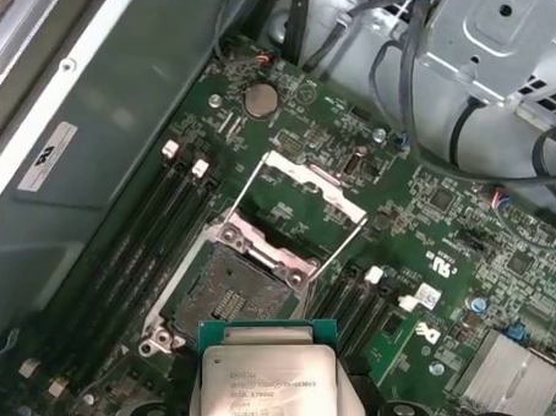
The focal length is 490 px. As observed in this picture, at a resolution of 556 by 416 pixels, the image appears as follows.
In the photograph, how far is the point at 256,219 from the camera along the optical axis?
0.950 ft

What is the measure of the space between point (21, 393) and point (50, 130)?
19.1cm

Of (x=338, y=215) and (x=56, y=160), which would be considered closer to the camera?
(x=56, y=160)

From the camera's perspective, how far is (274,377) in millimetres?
156

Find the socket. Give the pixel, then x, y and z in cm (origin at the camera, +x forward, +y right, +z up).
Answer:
(227,286), at (28.4, -3.0, -4.6)

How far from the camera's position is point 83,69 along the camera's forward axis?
0.140 meters

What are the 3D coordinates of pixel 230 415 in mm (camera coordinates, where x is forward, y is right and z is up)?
(155, -15, -65)

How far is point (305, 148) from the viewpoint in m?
0.293

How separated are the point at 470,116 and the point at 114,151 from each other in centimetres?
21.7

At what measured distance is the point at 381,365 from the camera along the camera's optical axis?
26.7 cm

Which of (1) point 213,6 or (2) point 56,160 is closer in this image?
(2) point 56,160

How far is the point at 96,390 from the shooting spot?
0.281 metres

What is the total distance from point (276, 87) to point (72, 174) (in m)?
0.134

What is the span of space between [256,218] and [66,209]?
10.9 centimetres

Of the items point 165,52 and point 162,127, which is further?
point 162,127

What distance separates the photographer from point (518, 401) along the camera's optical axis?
28.4cm

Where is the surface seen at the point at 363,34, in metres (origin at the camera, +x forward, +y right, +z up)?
(0.312, 0.054, 0.111)

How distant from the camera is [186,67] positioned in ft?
0.877

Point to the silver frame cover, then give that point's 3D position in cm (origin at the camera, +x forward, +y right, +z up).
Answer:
(309, 201), at (29.2, 1.8, 0.4)
